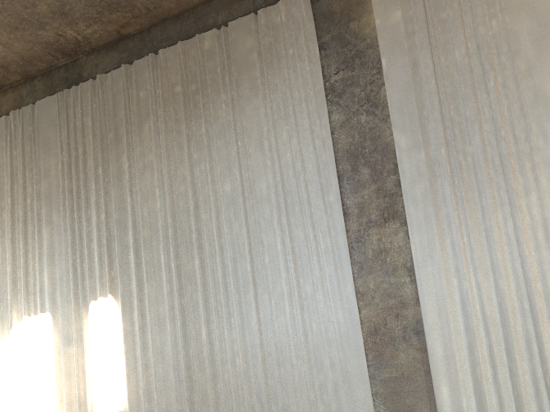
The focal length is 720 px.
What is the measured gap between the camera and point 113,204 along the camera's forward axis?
12.8m

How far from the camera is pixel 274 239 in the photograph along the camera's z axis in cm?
1128

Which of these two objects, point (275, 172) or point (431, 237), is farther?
point (275, 172)

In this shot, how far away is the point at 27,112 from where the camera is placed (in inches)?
565

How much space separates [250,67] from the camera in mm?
12405

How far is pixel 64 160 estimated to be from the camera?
44.3 feet

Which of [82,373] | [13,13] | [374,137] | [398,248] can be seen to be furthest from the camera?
[13,13]

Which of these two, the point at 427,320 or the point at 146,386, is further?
the point at 146,386

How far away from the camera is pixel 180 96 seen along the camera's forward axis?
12.8 m

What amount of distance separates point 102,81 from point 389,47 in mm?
5445

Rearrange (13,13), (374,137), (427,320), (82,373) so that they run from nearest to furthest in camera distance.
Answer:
(427,320) < (374,137) < (82,373) < (13,13)

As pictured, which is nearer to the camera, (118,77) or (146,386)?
(146,386)

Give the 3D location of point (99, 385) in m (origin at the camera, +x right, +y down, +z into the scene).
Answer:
(-2.99, 3.03, 11.87)

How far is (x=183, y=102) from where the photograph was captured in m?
12.8

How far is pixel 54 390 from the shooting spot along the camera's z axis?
12191 mm

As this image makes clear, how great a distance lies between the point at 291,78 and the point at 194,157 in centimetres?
205

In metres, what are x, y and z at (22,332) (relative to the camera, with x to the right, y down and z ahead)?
(-4.65, 2.30, 12.92)

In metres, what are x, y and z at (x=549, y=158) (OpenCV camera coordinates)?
(3.66, -0.61, 9.88)

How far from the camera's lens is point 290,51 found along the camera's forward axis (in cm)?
1214

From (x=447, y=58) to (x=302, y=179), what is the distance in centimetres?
271

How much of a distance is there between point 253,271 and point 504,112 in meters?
4.29

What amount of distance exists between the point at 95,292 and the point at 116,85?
151 inches

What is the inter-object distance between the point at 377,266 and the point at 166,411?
161 inches
